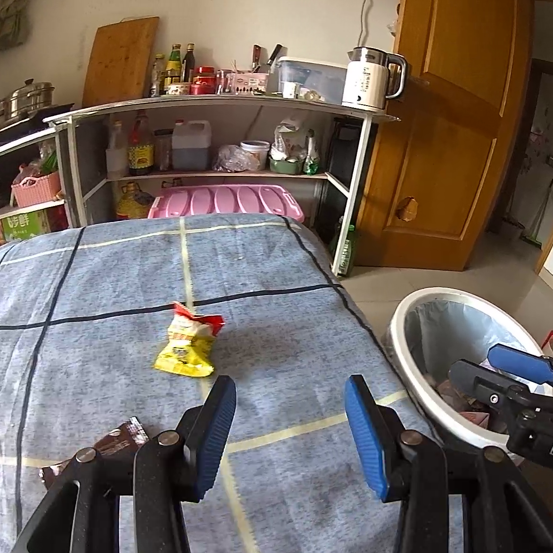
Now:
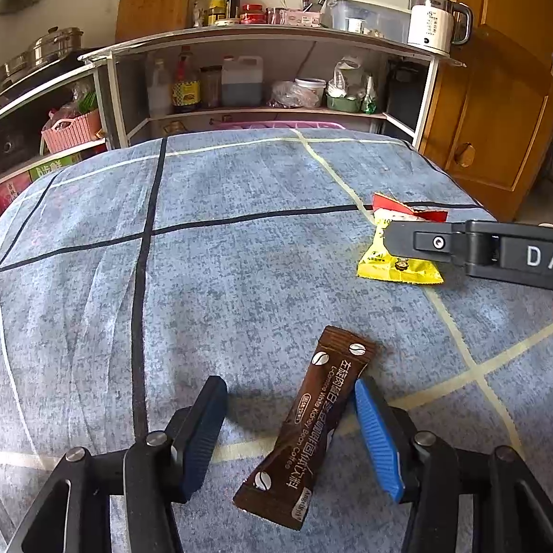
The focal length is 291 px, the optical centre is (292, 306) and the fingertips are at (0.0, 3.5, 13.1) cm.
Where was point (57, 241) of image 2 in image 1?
out of view
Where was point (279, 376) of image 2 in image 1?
[84, 428]
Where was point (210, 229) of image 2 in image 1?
[80, 325]
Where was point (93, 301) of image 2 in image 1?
[10, 369]
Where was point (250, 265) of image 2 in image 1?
[89, 356]
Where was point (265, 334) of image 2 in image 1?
[84, 403]
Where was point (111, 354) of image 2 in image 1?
[14, 402]
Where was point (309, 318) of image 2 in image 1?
[110, 395]
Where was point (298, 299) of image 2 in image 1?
[108, 382]
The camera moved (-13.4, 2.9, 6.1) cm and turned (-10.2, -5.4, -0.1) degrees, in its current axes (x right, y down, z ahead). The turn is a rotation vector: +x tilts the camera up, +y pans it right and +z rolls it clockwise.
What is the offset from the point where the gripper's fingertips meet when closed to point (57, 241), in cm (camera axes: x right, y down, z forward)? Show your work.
Same point in image 1: out of view, so can't triangulate
Estimated depth ≈ 17.9 cm
Right of the camera ≈ -19.7 cm
Down from the camera ≈ -5.5 cm
From the fingertips = (right, down, depth) - fingertips = (-19.7, -5.5, 17.9) - (0.0, 3.5, 13.1) = (-19.7, -9.0, 4.8) cm
Is that point where the fingertips would close? no
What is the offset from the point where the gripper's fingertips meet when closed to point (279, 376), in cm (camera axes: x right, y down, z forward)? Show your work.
Same point in image 1: (84, 428)
Lens distortion: too large to triangulate
Estimated depth ≈ 12.8 cm
Right of the camera = (x - centre x) · depth / focal length = (279 - 292) · 12.8 / 291 = -0.6 cm
Down from the camera = (y - centre y) · depth / focal length = (376 - 306) · 12.8 / 291 = 3.1 cm
From the fingertips = (right, down, depth) - fingertips = (-0.6, 3.1, 12.8) - (0.0, 3.5, 13.1) = (-0.6, -0.4, -0.3) cm
Is that point where the fingertips would close? yes
